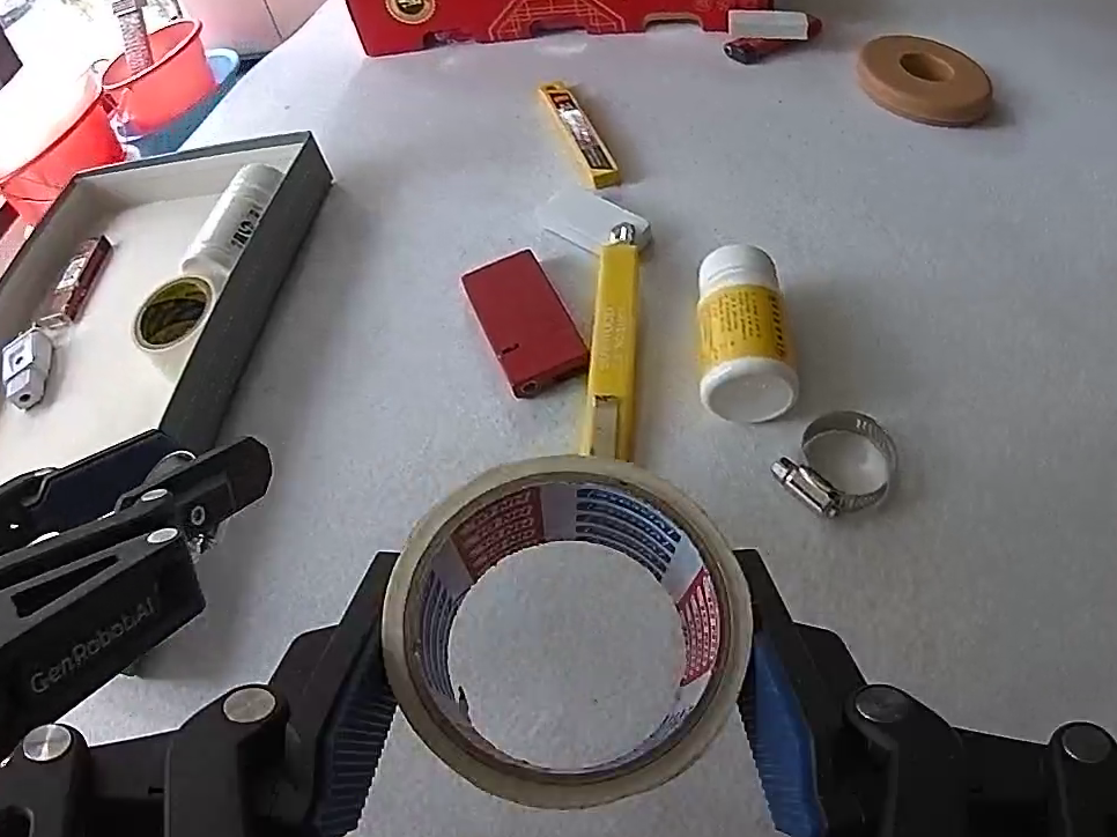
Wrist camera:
<question>I'd like to know the width of the yellow-label bottle. (Unit: cm)</question>
<answer>3.2</answer>
<question>i need the depth for the smaller hose clamp
(Unit: cm)</question>
<answer>24.4</answer>
<question>distance from the yellow-label bottle located at [746, 334] to the smaller hose clamp located at [838, 461], in cm?</question>
<answer>5.9</answer>
